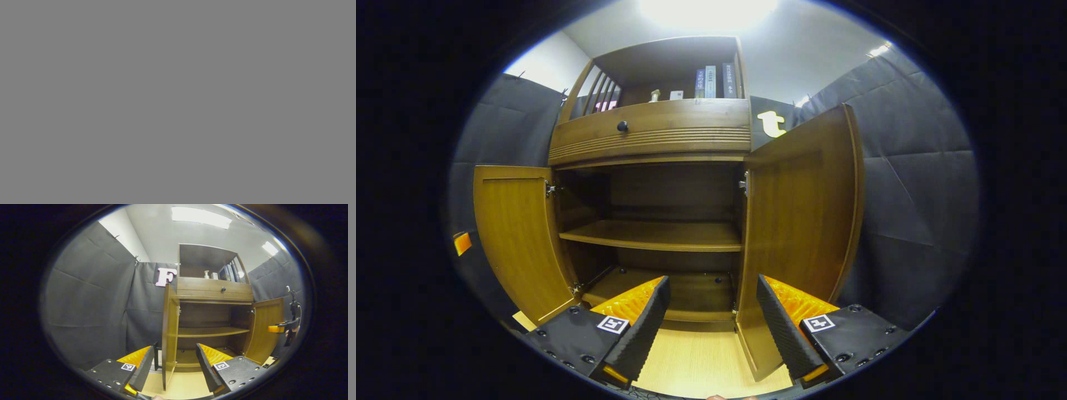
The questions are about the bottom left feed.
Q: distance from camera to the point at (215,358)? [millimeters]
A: 82
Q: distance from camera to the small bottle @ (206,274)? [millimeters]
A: 394
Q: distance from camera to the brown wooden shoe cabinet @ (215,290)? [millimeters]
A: 283
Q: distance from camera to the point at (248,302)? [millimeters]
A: 243
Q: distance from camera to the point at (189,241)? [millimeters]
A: 1014
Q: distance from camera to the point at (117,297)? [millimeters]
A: 491
